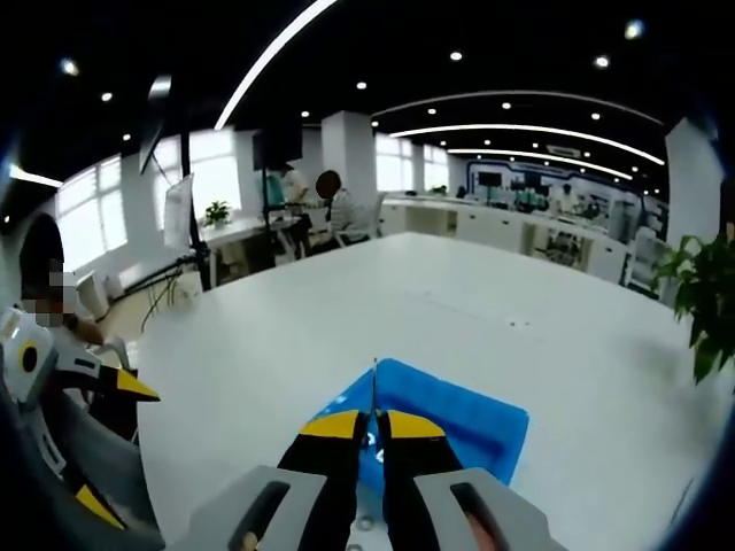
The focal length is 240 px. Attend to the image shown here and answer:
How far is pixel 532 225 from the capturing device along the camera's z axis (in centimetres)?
233.9

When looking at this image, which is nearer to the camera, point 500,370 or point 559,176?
point 500,370

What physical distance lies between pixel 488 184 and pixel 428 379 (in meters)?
5.469

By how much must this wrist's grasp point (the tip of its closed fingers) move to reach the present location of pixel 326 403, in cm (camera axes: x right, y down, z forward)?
(-5.5, 6.6, 13.9)

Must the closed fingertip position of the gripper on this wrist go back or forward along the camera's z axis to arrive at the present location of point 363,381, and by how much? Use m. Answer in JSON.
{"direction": "forward", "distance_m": 0.110}

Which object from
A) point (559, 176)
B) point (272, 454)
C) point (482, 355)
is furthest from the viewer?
point (559, 176)

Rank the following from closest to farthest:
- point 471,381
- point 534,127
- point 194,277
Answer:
1. point 471,381
2. point 194,277
3. point 534,127

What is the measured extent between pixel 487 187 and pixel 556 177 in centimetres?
189.8

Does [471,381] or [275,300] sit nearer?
[471,381]

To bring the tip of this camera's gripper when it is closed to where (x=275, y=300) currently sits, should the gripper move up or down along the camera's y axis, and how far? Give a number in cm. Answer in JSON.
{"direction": "up", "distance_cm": 5.1}

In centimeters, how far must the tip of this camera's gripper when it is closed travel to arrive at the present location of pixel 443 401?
13.0

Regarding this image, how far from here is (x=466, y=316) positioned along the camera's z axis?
1.413 ft

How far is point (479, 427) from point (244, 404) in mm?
274

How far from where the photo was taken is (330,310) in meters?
0.475

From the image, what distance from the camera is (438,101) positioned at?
2.988 metres

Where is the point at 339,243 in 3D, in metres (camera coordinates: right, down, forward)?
(-0.271, -0.463, 2.130)

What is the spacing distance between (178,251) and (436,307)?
749mm

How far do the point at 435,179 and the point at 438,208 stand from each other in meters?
3.469

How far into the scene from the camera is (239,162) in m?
3.365

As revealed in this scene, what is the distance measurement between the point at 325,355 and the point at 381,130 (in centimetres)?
583.8

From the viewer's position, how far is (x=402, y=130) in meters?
4.545

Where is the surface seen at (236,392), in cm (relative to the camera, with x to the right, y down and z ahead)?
(-17.9, 12.9, 27.3)

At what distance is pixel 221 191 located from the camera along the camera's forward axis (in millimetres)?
3319

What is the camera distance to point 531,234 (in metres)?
2.363

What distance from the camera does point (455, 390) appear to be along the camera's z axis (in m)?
0.213

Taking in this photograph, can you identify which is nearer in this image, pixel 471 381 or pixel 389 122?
pixel 471 381

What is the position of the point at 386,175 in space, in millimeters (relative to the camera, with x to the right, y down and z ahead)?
(390, -2814, 5168)
